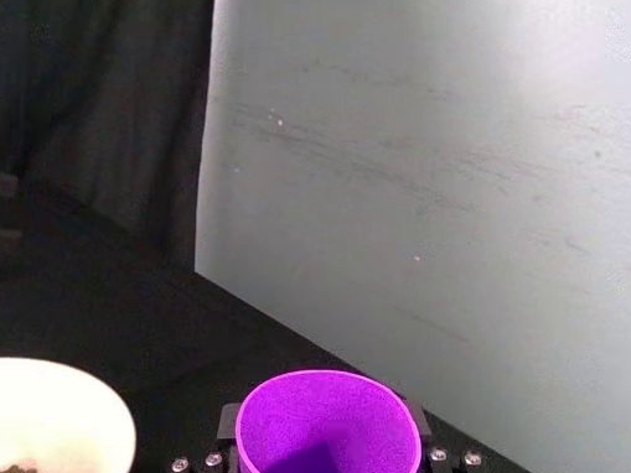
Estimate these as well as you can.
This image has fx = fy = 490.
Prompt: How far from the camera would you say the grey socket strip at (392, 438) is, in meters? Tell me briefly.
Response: I can't spot any grey socket strip.

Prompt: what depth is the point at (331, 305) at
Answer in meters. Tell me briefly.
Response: The point at (331, 305) sits about 0.860 m away.

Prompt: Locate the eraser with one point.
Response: I'd need a view that shows the eraser, and this one doesn't.

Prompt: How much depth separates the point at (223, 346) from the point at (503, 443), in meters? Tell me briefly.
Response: About 0.247 m.

